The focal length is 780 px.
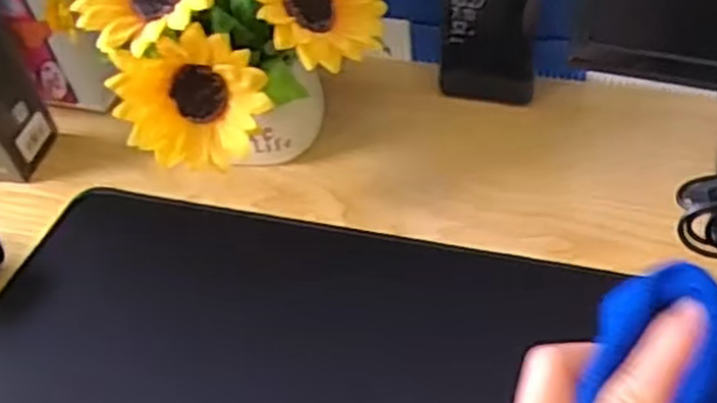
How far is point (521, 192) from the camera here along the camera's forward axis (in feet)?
1.879

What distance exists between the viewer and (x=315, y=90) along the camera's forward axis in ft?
2.029

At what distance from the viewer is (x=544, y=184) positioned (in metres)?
0.577

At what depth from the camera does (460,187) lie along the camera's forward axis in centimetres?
58.4

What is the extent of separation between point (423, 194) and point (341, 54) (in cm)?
12.9

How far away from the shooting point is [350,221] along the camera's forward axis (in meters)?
0.558

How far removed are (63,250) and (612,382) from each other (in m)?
0.419

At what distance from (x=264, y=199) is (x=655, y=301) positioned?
1.235 ft

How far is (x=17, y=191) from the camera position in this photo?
2.033 ft

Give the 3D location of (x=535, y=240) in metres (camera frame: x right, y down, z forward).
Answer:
(0.123, 0.027, 0.523)

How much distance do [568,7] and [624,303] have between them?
39.2cm

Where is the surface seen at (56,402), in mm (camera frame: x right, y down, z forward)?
(-192, 131, 516)

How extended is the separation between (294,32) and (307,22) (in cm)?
3.0

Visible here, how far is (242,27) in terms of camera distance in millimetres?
547

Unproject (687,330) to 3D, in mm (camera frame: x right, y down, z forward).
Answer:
(105, 41, 234)

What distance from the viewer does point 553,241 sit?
52.0cm

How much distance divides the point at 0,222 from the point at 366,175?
0.260m

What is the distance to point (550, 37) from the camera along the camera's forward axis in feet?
1.980
